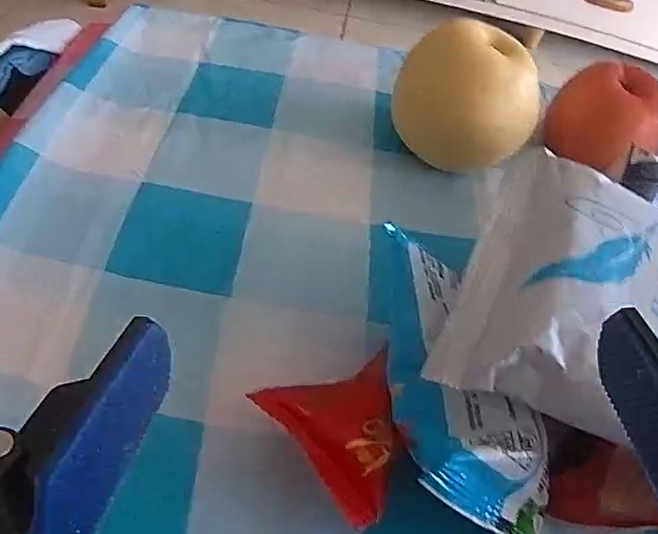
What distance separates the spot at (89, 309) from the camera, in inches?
Approximately 8.7 in.
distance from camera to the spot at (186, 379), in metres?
Approximately 0.212 m.
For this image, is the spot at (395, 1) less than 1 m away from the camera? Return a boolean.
False
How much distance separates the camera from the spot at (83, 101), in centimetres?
Approximately 29.8 cm.
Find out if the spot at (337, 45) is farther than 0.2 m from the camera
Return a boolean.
True
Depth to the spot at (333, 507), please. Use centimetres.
Approximately 19.0 cm.
